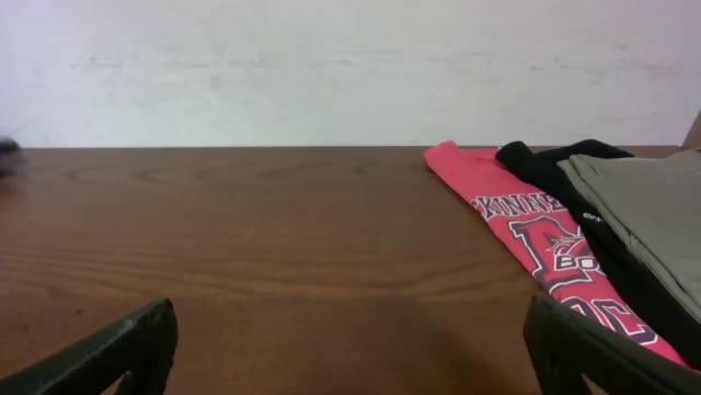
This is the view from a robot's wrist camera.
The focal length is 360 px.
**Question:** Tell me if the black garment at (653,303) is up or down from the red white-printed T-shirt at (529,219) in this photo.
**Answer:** Down.

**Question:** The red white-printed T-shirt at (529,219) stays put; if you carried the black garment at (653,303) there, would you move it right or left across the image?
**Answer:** Left.

